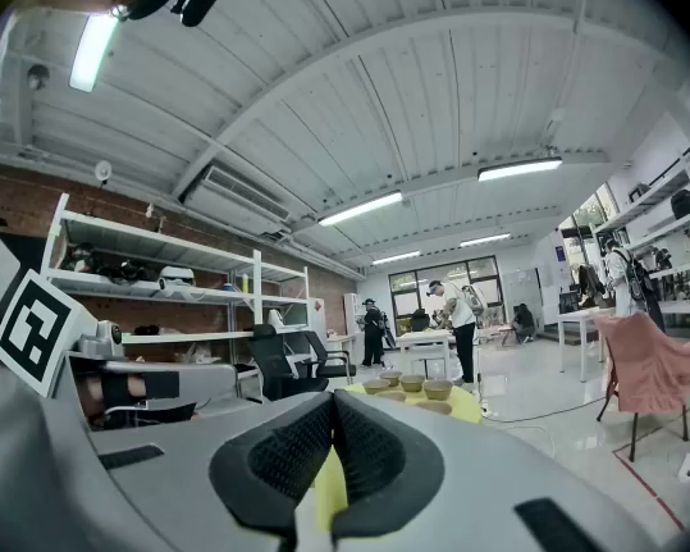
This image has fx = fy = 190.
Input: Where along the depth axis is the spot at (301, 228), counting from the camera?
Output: 131.0 inches
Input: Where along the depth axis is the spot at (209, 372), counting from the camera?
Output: 4.9 inches
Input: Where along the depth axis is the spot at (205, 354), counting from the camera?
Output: 60.4 inches
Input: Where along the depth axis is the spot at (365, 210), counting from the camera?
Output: 104.2 inches
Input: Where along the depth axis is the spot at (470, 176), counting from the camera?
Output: 89.4 inches
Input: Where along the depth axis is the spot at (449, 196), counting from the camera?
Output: 120.8 inches
